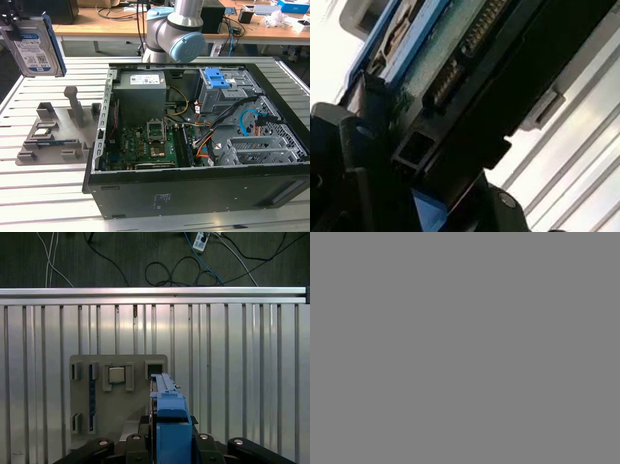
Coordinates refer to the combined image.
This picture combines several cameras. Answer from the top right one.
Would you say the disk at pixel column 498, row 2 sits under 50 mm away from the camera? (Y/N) N.
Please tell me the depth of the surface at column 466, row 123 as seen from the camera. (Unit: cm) Roughly 11.6 cm from the viewpoint.
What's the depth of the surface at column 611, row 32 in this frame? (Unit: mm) Roughly 427 mm.
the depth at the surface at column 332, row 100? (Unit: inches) 16.7 in from the camera.
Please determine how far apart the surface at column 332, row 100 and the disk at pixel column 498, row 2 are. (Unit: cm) Somewhere around 34.1 cm.
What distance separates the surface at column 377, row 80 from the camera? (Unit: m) Somewhere near 0.157 m.
